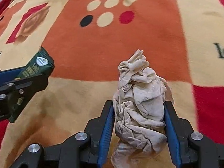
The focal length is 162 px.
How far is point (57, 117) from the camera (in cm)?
17.1
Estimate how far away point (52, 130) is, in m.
0.16
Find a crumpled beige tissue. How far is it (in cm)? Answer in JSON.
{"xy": [140, 106], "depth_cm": 10.0}
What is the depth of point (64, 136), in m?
0.15
